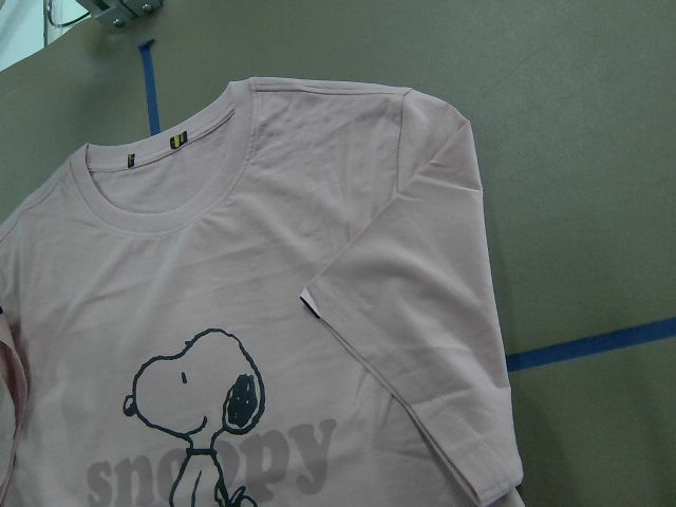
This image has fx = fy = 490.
**Question:** the depth at pixel column 446, row 141?
(A) 170 mm
(B) 335 mm
**Answer:** B

**Question:** Depth ordering question: pixel column 219, row 151 in front of pixel column 377, row 471 relative to the camera?
(A) Yes
(B) No
**Answer:** B

**Question:** Can you tell how far pixel column 127, row 413 is from the camera?
(A) 376 mm
(B) 747 mm
**Answer:** A

**Question:** Between pixel column 440, row 102 and pixel column 645, row 52, how far is it?
(A) 181 mm
(B) 128 mm
**Answer:** B

**Question:** does pixel column 322, row 382 sit further than 500 mm away from the lens
(A) Yes
(B) No
**Answer:** B

**Question:** Camera distance of pixel column 440, row 102?
(A) 342 mm
(B) 204 mm
**Answer:** A

**Question:** Taking 100 mm as the threshold, is pixel column 645, row 52 beyond it from the camera?
(A) No
(B) Yes
**Answer:** B

